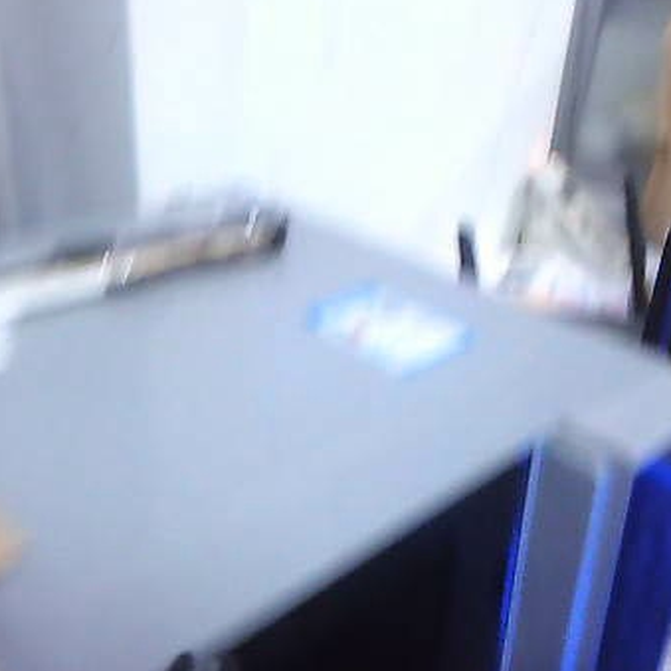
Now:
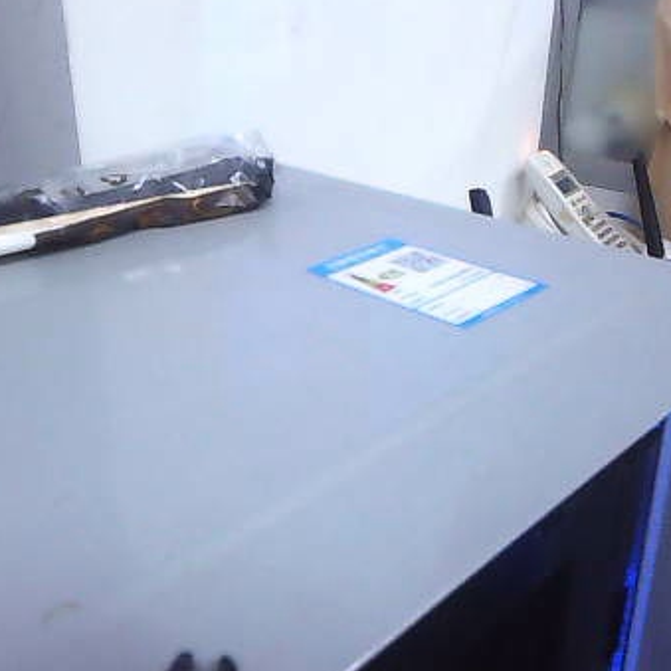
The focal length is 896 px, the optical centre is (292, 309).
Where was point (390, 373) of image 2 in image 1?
[345, 408]
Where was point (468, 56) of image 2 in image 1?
[482, 77]
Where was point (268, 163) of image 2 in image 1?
[284, 221]
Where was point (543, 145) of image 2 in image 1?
[555, 148]
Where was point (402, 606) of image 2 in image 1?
[322, 564]
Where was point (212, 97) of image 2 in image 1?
[248, 122]
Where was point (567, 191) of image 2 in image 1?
[569, 199]
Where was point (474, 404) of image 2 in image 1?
[395, 436]
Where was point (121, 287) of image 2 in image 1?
[167, 324]
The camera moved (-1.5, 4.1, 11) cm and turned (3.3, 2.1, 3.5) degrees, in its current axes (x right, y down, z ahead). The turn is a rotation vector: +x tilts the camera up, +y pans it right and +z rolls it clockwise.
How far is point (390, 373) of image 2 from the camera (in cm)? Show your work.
Match in image 1: (345, 408)
Lens distortion: small
Without the rotation = (345, 408) rotated by (-3.3, -2.1, -3.5) degrees = (320, 458)
Parallax in y = 458 - 373 = 85 px
Pixels from centre = 458 - 309 = 149 px
Depth = (focal length * move down - pixels from centre * move ahead) / parallax = (896 * 4.1 - 149 * 11) / 85 = (3673.6 - 1639) / 85 = 2034.6 / 85 = 23.9 cm
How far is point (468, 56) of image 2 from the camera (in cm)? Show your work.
Match in image 1: (482, 77)
Lens distortion: small
Without the rotation = (482, 77) rotated by (-3.3, -2.1, -3.5) degrees = (433, 123)
Parallax in y = 123 - 56 = 67 px
Pixels from centre = 123 - 309 = -186 px
Depth = (focal length * move down - pixels from centre * move ahead) / parallax = (896 * 4.1 - (-186) * 11) / 67 = (3673.6 - (-2046)) / 67 = 5719.6 / 67 = 85.4 cm
